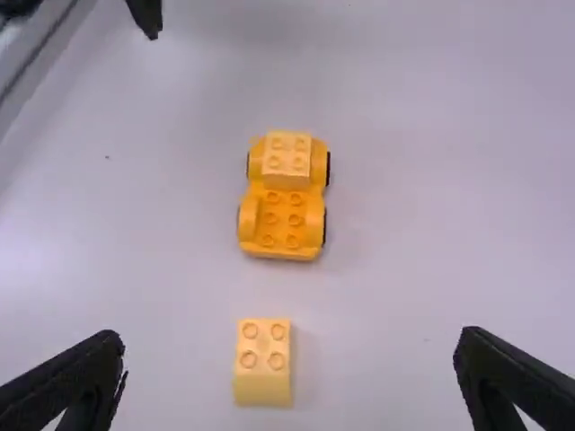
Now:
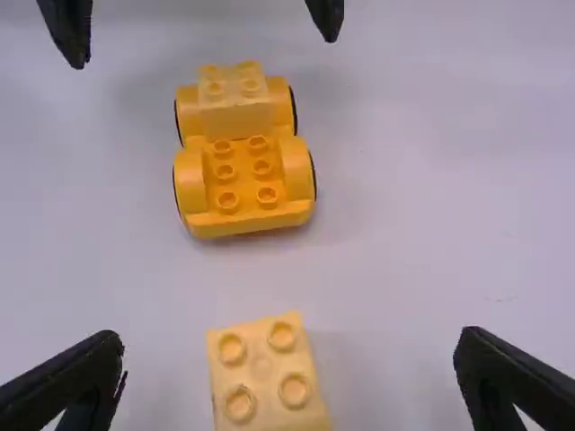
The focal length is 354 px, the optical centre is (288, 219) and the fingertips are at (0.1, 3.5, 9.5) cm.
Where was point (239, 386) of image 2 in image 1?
[250, 350]
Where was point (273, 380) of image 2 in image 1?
[267, 352]
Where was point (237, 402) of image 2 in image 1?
[247, 357]
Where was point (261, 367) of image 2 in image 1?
[263, 344]
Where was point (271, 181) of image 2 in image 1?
[297, 230]
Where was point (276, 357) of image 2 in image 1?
[271, 341]
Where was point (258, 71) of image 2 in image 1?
[307, 147]
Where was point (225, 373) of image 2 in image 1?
[245, 341]
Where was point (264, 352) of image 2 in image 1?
[266, 337]
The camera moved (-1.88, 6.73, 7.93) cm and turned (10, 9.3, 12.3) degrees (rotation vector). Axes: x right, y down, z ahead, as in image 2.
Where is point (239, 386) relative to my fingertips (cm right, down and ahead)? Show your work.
In image 1: (250, 350)
Lens distortion: small
Without the rotation = (250, 350) rotated by (-10, -9.3, -12.3) degrees = (224, 443)
Disparity in y = 443 - 386 = 57 px
Pixels from centre = 443 - 219 = 224 px
Depth = (focal length * move down - pixels from centre * move ahead) / disparity = (354 * 6.73 - 224 * 7.93) / 57 = (2382.42 - 1776.32) / 57 = 606.1 / 57 = 10.6 cm
Right of the camera = (x - centre x) * depth / focal length = (239 - 288) * 10.6 / 354 = -1.5 cm
Down from the camera = (y - centre y) * depth / focal length = (386 - 219) * 10.6 / 354 = 5.0 cm
Offset = (right, down, depth) - fingertips = (-1.5, 5.0, 10.6) - (0.1, 3.5, 9.5) = (-1.6, 1.5, 1.1) cm
Between the fingers? maybe
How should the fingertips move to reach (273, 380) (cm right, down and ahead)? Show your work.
In image 1: (267, 352)
Lens distortion: small
Without the rotation = (267, 352) rotated by (-10, -9.3, -12.3) degrees = (243, 439)
Disparity in y = 439 - 380 = 59 px
Pixels from centre = 439 - 219 = 220 px
Depth = (focal length * move down - pixels from centre * move ahead) / disparity = (354 * 6.73 - 220 * 7.93) / 59 = (2382.42 - 1744.6) / 59 = 637.82 / 59 = 10.8 cm
Right of the camera = (x - centre x) * depth / focal length = (273 - 288) * 10.8 / 354 = -0.5 cm
Down from the camera = (y - centre y) * depth / focal length = (380 - 219) * 10.8 / 354 = 4.9 cm
Offset = (right, down, depth) - fingertips = (-0.5, 4.9, 10.8) - (0.1, 3.5, 9.5) = (-0.6, 1.4, 1.3) cm
Between the fingers? no
